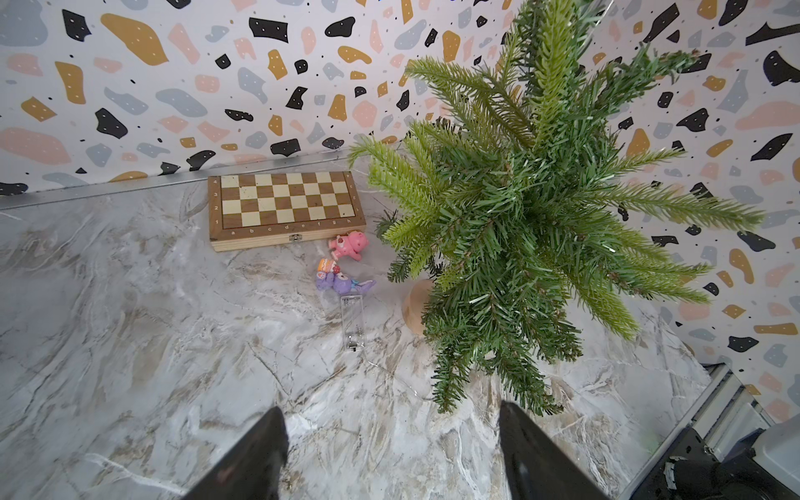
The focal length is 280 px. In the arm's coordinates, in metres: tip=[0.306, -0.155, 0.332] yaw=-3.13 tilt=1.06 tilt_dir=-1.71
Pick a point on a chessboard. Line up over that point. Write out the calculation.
Chessboard: at (285, 207)
Spot straight below the gripper: (332, 444)
Offset right in the image ≈ -0.115 m
Offset up in the image ≈ 0.311 m
Image right, in the arm's axes = (cos(yaw), sin(yaw)) = (cos(-3.13), sin(-3.13)) = (-1.000, -0.012)
Image up, in the arm's axes = (-sin(yaw), cos(yaw)) = (0.012, -1.000)
Move = offset right · image right + offset up · image up = -0.115 · (-1.000, -0.012) + 0.311 · (0.012, -1.000) = (0.119, -0.310) m
Goal = tip + move = (0.306, -0.155) + (0.119, -0.310) = (0.425, -0.465) m
Distance to move = √(0.119² + (-0.310)²) = 0.332 m
Lined up to begin with (within 0.02 m)? 0.332 ≥ 0.02, so no
